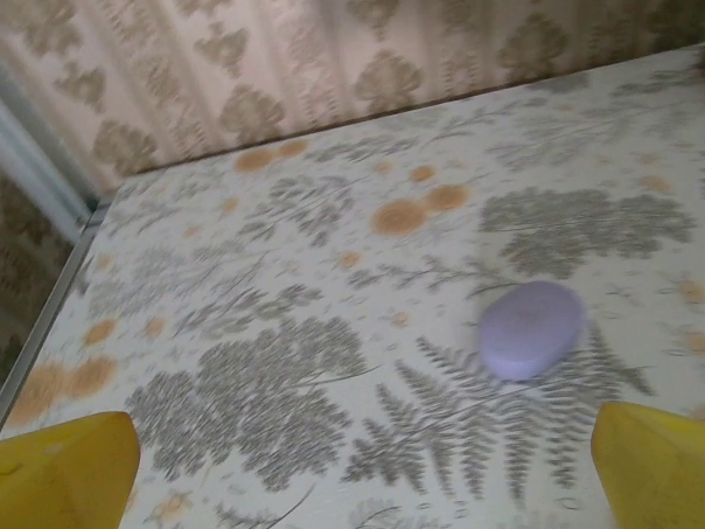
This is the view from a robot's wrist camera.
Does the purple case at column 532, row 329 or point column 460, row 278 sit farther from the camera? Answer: point column 460, row 278
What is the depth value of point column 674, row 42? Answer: approximately 43.9 cm
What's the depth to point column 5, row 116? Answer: approximately 41.9 cm
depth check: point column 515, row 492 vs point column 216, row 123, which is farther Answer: point column 216, row 123
